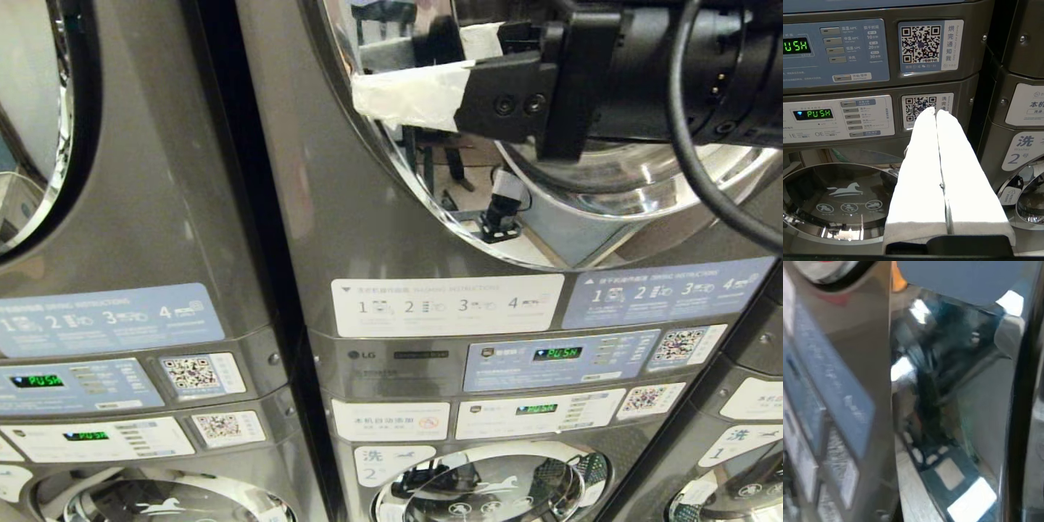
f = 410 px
Check if point [835, 438] is closer to camera than point [866, 287]. no
Which is nearer in depth, point [790, 369] or point [878, 328]? Tell me briefly. Of point [790, 369] and point [878, 328], the one in front from the camera's view is point [878, 328].
What's the 3D distance point [866, 287] to point [829, 287]? Tell me briefly. The Euclidean distance from point [866, 287] to point [829, 287] measures 10.1 centimeters.
Distance from point [878, 328] to point [835, 438]? Tell me briefly. A straight line from point [835, 438] to point [878, 328] would be 21.8 centimeters long.
How much larger is the depth of point [841, 492] than that of point [835, 261]? Tell me briefly. With point [835, 261] set to zero depth, point [841, 492] sits at 11.8 centimeters.
does the camera sit more than 26 centimeters from point [829, 287] yes
